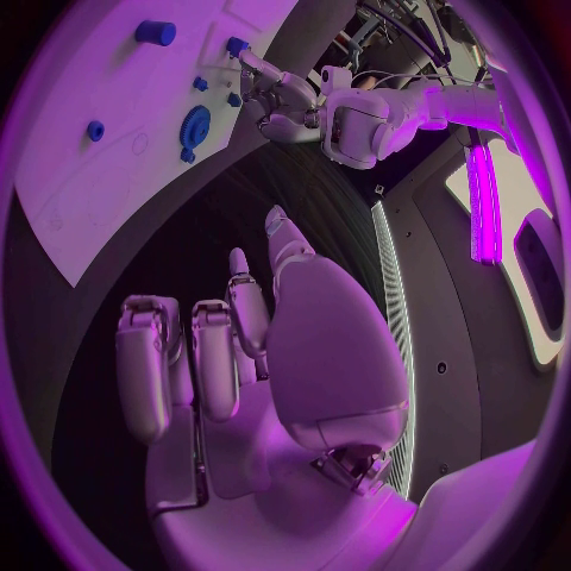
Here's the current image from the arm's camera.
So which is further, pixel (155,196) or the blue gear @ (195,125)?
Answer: Pixel (155,196), by depth.
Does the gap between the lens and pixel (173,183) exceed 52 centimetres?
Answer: no
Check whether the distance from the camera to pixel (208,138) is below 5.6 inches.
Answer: no
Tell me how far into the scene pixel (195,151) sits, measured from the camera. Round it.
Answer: Its depth is about 24 centimetres.
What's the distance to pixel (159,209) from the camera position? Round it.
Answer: About 25 centimetres.
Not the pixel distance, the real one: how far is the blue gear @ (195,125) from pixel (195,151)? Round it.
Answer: They're about 7 centimetres apart.
